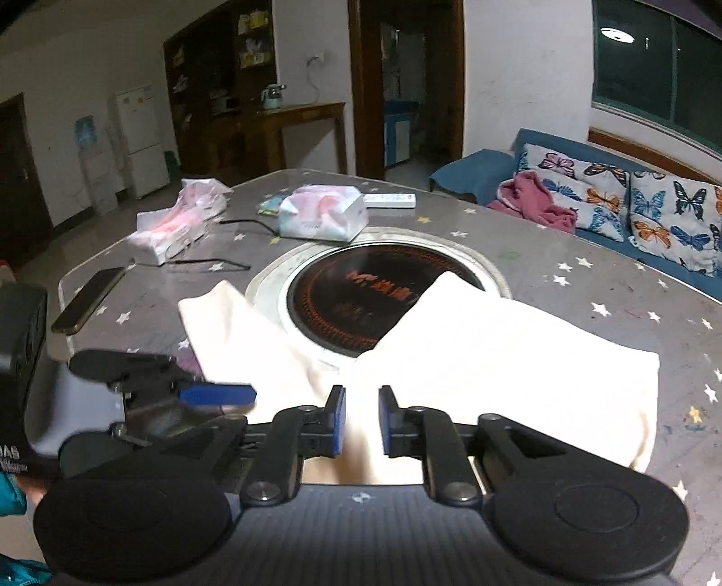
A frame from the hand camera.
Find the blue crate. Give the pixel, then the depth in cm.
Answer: I can't answer that: there isn't a blue crate in the photo.
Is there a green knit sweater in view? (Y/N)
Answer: N
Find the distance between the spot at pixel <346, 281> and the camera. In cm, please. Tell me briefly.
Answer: It's roughly 41.1 centimetres from the lens.
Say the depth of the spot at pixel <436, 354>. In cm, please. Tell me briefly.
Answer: 30.5 centimetres from the camera.
